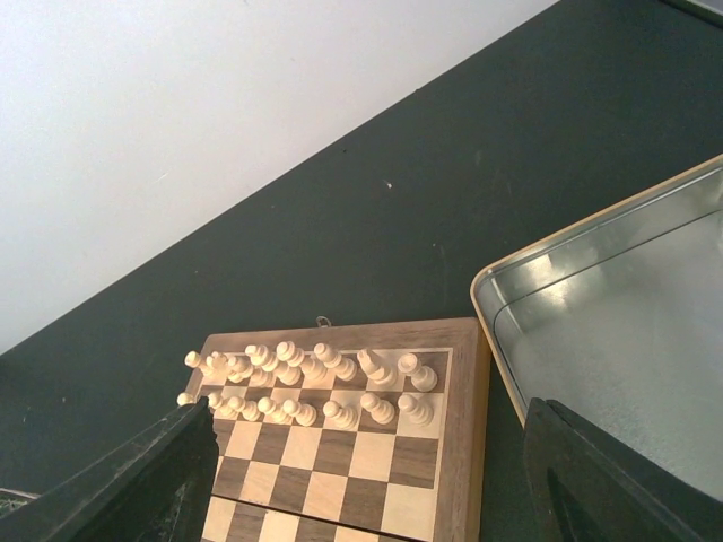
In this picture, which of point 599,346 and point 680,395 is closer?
point 680,395

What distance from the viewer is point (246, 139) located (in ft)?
1.976

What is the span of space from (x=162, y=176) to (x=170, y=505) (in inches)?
24.49

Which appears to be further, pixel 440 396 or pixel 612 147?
pixel 612 147

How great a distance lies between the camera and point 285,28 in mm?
512

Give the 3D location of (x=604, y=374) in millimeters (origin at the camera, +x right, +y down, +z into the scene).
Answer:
(153, 63, 270)

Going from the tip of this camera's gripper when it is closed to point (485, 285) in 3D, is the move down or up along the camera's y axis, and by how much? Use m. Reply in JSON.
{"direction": "up", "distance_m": 0.025}

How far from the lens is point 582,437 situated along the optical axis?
0.236 ft

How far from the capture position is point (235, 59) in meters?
0.527

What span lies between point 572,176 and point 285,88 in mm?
368

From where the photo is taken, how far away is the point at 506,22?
1.779ft

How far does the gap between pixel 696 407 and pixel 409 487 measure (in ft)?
0.546

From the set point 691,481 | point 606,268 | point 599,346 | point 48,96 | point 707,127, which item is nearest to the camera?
point 691,481

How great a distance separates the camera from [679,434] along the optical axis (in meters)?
0.235

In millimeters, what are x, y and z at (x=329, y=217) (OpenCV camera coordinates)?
(-32, -63, 507)

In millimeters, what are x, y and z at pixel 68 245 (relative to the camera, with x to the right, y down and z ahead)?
(-450, -42, 683)

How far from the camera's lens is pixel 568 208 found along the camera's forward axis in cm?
34.9

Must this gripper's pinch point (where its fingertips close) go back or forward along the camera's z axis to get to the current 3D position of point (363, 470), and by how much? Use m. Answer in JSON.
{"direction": "forward", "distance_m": 0.195}

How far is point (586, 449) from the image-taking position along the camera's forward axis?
0.069 m

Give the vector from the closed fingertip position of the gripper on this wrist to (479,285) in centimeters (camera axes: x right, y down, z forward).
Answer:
(7.8, -2.5, 19.5)

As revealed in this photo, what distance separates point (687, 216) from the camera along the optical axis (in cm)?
28.4

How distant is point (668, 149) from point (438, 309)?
213mm

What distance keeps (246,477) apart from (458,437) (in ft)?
0.555

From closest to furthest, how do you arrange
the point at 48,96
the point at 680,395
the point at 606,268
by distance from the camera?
the point at 680,395 → the point at 606,268 → the point at 48,96

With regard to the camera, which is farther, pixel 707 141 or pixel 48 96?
pixel 48 96

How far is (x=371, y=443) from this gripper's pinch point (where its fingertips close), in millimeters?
219

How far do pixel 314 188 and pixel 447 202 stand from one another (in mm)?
199
